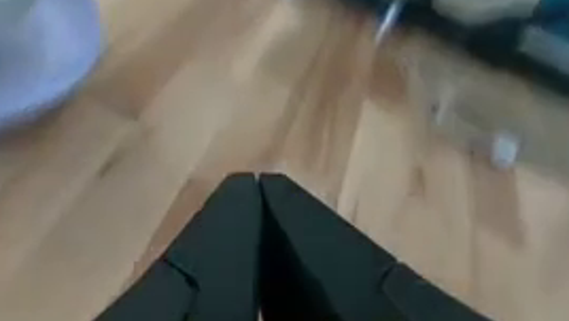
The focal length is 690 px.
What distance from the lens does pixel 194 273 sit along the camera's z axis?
0.072 meters

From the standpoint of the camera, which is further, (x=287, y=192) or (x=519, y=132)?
(x=519, y=132)

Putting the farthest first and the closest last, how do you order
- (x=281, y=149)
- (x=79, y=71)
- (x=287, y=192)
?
(x=281, y=149), (x=79, y=71), (x=287, y=192)

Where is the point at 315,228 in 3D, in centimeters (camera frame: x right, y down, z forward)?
(0.3, 0.8, 8.6)

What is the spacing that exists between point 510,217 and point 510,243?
0.100ft

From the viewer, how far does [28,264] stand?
0.978 ft

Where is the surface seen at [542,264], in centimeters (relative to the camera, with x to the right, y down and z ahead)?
(16.6, 6.6, 47.7)

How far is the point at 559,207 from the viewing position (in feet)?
1.806

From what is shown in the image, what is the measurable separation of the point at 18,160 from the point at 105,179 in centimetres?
4.6

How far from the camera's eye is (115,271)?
0.321m

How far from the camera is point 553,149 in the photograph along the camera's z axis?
0.614 meters

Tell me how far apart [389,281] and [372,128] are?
455 mm

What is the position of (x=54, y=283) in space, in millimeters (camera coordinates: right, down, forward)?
(-101, 54, 299)

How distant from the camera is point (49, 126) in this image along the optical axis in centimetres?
36.9

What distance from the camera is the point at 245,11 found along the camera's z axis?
59.2 cm

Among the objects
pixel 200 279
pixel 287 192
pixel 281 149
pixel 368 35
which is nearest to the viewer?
pixel 200 279

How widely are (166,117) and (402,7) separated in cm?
37.7

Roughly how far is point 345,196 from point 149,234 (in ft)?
0.468

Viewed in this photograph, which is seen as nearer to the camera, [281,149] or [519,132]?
[281,149]

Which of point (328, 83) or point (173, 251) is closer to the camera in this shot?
point (173, 251)

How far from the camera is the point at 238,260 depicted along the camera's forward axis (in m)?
0.076

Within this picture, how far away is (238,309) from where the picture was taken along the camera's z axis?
0.066 metres

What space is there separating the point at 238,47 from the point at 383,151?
0.137 metres
